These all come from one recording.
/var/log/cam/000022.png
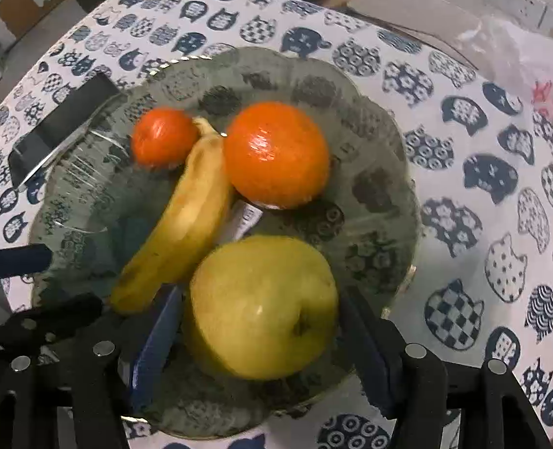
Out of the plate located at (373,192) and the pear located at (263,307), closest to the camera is the pear.
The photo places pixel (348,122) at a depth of 0.17 meters.
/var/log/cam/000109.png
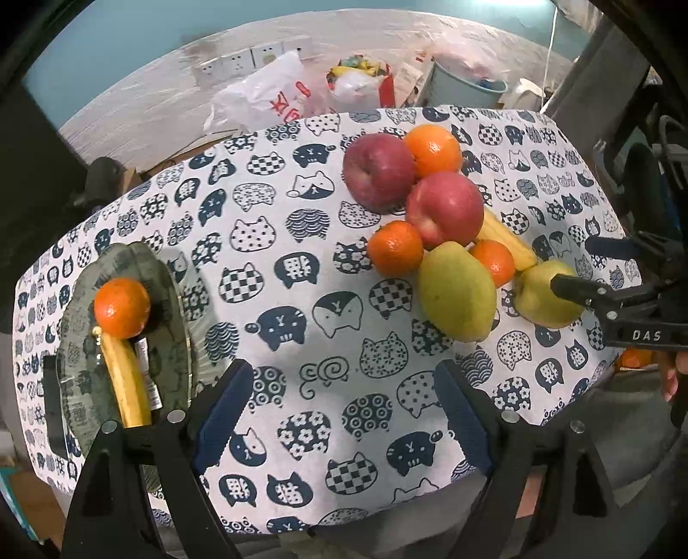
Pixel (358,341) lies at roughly 0.21 meters from the camera.
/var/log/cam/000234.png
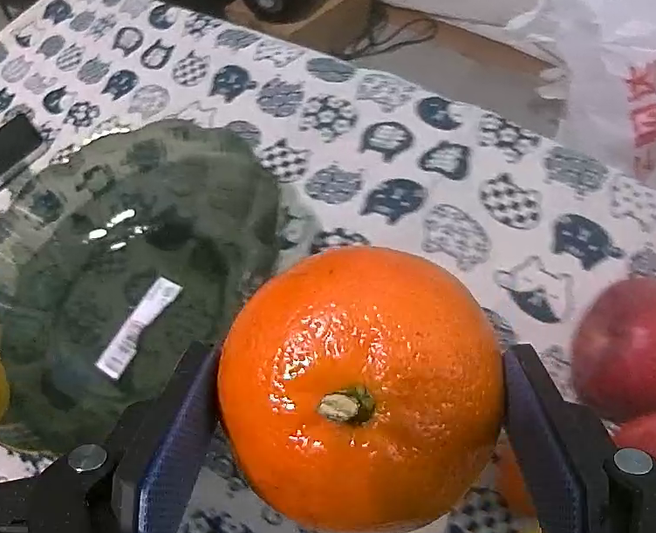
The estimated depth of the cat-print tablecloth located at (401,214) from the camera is 0.32 meters.
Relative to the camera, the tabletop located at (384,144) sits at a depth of 0.36 meters.
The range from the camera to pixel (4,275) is 0.37 meters.
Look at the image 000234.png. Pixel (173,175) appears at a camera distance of 0.41 meters.
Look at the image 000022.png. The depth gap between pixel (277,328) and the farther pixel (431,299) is 0.05 meters.
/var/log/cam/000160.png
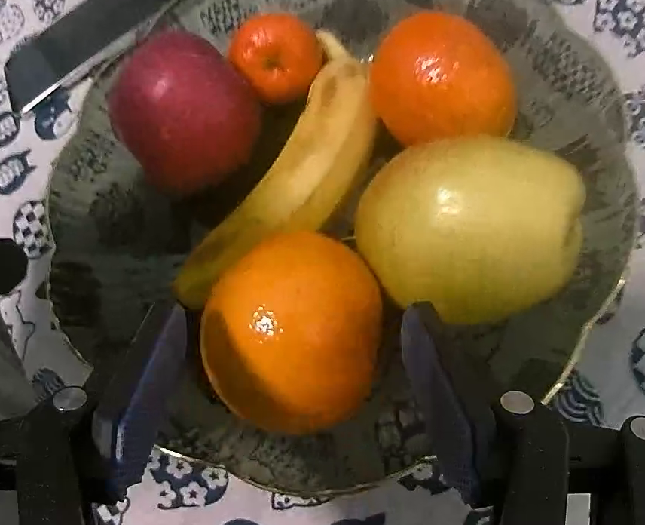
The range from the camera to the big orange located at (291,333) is 0.13 meters.
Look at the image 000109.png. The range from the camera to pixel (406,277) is 0.24 meters.
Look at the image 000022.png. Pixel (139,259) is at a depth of 0.16 meters.
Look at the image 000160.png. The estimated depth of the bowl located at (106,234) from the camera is 0.22 meters.
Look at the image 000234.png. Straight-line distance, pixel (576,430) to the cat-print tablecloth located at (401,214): 0.25 meters.
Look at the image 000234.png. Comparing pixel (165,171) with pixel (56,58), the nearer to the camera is pixel (165,171).
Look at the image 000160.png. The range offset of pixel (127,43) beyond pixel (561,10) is 0.07 meters.
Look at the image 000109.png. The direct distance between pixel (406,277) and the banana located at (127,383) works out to 0.28 meters.
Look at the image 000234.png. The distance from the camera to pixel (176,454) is 0.09 meters.
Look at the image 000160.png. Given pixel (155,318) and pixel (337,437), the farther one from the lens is pixel (337,437).
